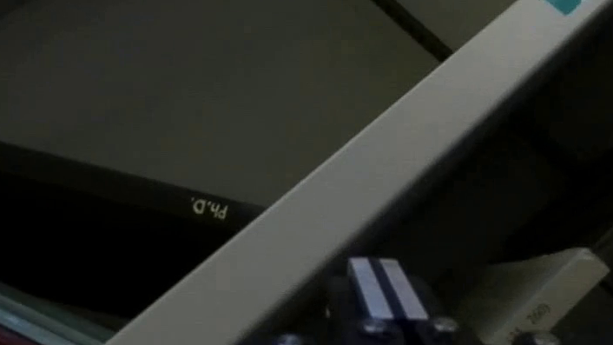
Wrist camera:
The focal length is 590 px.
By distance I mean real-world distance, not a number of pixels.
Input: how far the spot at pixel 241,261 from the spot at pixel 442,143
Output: From the spot at pixel 241,261 to the spot at pixel 442,143 it is 0.079 m.
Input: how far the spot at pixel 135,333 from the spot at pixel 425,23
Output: From the spot at pixel 135,333 to the spot at pixel 425,23 it is 0.512 m.
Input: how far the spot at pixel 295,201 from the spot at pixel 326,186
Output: From the spot at pixel 295,201 to the spot at pixel 326,186 it is 0.011 m.
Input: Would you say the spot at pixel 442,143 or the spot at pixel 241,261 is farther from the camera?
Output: Comparing how far the spot at pixel 442,143 and the spot at pixel 241,261 are from the camera, the farther is the spot at pixel 442,143.
